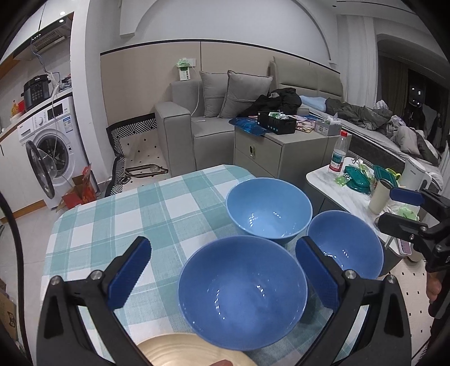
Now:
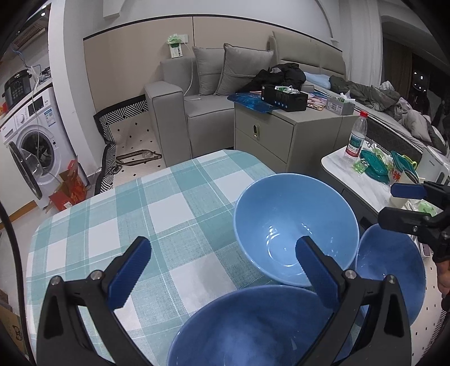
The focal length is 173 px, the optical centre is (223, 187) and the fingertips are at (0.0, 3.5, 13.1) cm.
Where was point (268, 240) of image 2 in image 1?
[251, 222]
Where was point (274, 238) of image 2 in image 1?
[254, 220]
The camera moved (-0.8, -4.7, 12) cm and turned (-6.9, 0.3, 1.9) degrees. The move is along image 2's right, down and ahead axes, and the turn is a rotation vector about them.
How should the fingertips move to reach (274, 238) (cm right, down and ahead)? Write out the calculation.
Match in image 1: (254, 220)
Lens distortion: small
With the camera's turn undone = (254, 220) rotated by (6.9, -0.3, -1.9) degrees = (253, 198)
Shift in y = 198 - 238 = -40 px
Pixels from centre = 198 - 187 = 11 px
Depth = (focal length × move down - pixels from centre × move ahead) / shift = (173 × (-4.7) - 11 × 12) / (-40) = (-813.1 - 132) / (-40) = -945.1 / (-40) = 23.6 cm
Right of the camera ≈ 7.4 cm
Down from the camera ≈ 7.4 cm
Offset = (right, down, depth) - fingertips = (7.4, 7.4, 23.6) - (0.0, 3.5, 13.1) = (7.4, 3.9, 10.5) cm
Between the fingers? no
